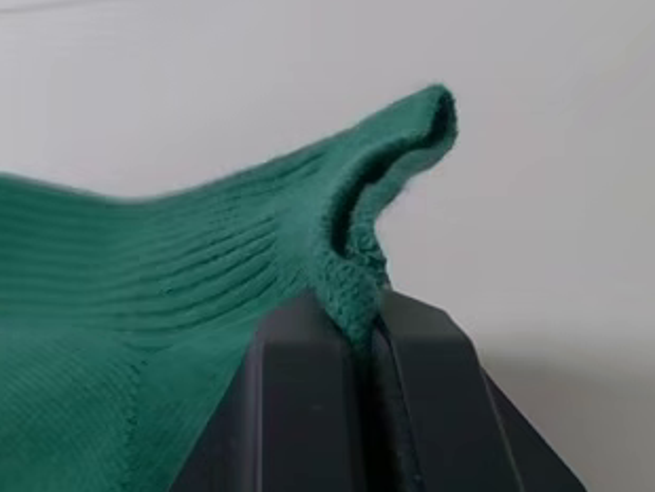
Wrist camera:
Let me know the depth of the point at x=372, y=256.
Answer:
Somewhere near 9.0 cm.
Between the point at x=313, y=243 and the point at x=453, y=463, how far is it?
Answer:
Around 3.2 cm, point to point.
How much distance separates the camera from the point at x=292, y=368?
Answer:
I'd estimate 7.1 cm.
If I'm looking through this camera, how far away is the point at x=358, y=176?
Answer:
Somewhere near 9.3 cm.
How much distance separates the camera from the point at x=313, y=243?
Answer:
8.9 cm.
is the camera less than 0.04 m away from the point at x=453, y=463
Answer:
no
